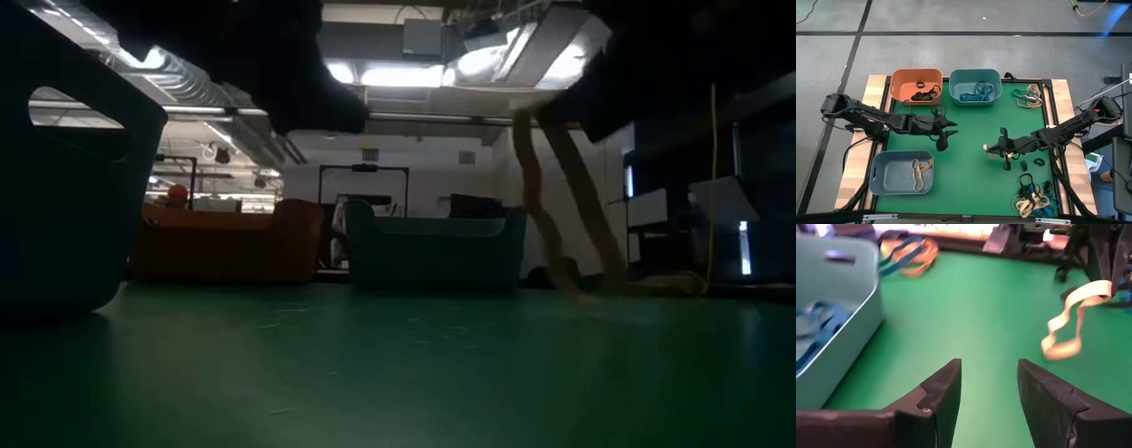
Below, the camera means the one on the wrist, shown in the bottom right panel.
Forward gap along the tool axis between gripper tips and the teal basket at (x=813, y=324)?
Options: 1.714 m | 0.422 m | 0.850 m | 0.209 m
0.209 m
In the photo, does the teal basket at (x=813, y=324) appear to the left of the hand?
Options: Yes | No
Yes
